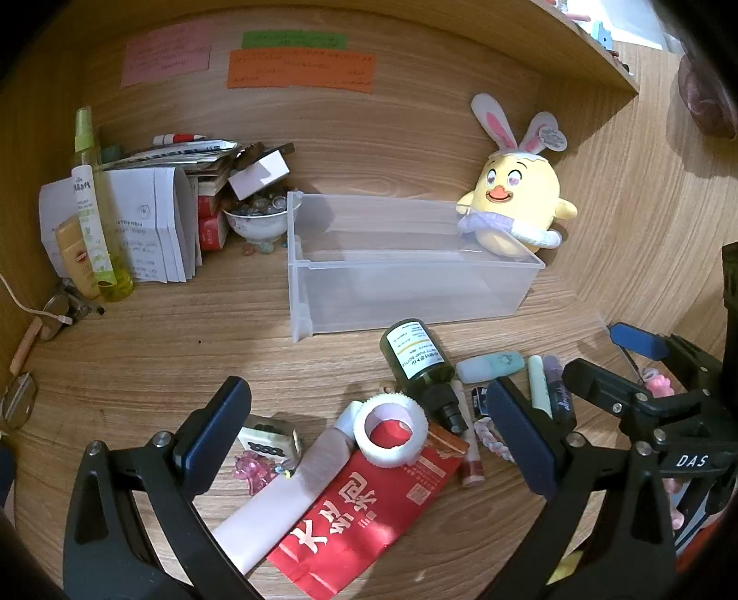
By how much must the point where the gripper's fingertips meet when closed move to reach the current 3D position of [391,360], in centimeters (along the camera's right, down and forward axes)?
(1.7, 1.2, 7.7)

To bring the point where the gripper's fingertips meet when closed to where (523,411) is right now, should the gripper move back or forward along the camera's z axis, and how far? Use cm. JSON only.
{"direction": "back", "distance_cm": 5.3}

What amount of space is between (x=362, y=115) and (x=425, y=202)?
164 mm

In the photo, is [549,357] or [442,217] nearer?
[549,357]

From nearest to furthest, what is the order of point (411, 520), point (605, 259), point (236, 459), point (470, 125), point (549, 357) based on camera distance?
point (411, 520)
point (236, 459)
point (549, 357)
point (605, 259)
point (470, 125)

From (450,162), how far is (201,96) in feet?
1.350

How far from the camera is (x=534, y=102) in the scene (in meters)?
0.371

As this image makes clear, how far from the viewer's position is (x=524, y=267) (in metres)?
0.255

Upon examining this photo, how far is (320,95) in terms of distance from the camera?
0.321 m

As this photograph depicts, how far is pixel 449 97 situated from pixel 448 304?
1.132 feet

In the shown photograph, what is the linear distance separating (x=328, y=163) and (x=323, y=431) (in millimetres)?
366

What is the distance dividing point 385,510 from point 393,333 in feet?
0.414

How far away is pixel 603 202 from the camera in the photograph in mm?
302

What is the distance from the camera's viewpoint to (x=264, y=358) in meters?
0.216

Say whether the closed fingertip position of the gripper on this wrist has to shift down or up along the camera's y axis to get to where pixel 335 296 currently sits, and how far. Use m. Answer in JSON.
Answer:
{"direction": "up", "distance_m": 0.036}

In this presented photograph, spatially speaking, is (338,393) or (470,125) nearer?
(338,393)

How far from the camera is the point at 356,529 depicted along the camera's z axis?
0.118 metres

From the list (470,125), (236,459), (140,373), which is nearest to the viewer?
(236,459)

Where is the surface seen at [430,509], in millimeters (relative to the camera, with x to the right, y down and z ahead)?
(38, 130, 136)

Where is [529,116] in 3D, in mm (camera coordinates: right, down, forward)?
(306, -346, 390)

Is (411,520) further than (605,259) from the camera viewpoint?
No

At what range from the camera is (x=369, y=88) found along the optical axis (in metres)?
0.329

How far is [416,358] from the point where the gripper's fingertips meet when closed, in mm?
68

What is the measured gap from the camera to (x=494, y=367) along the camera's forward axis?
0.731ft

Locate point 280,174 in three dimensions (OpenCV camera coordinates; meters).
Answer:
(-0.108, -0.152, 0.313)

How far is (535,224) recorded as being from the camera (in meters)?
0.349

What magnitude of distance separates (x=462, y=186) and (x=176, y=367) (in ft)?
1.651
